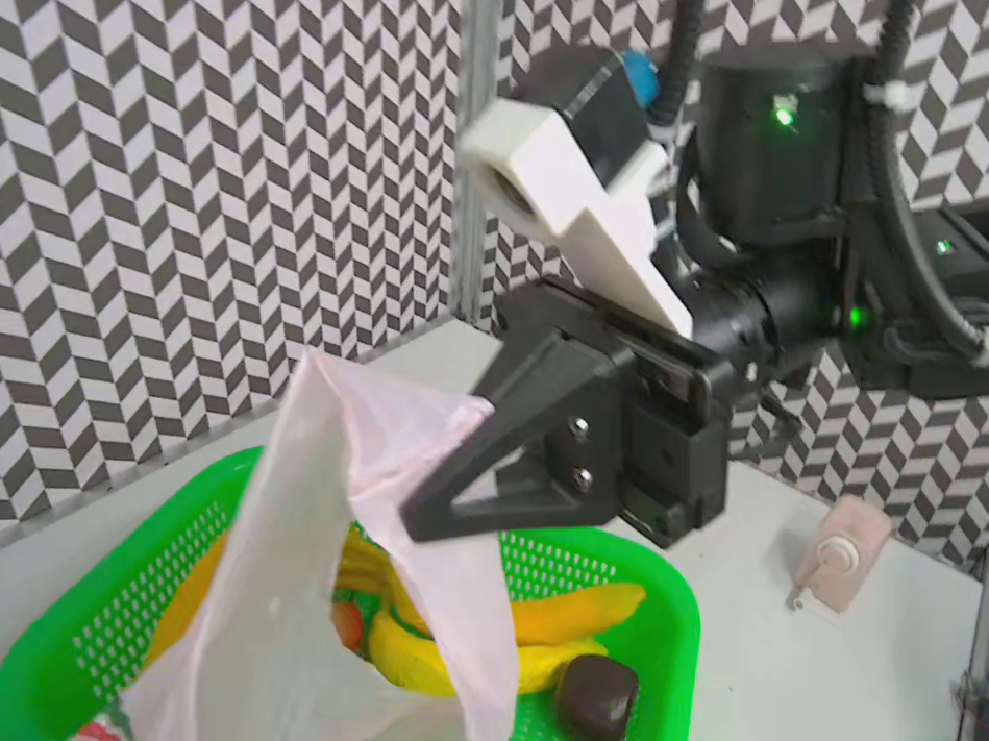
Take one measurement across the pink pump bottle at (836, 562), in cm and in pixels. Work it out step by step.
Actual size: about 9.4 cm
Edge pixels: (816, 599), (870, 503)
Size in pixels = sqrt((870 - 816)^2 + (599 - 503)^2) = 110 px
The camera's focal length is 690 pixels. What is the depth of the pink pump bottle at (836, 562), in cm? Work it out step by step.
Distance from the camera = focal length * actual size / size in pixels = 690 * 9.4 / 110 = 59.0 cm
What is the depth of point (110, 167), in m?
0.543
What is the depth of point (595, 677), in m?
0.476
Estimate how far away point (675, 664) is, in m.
0.451
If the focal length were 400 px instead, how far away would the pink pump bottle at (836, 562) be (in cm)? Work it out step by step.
Distance from the camera = focal length * actual size / size in pixels = 400 * 9.4 / 110 = 34.2 cm
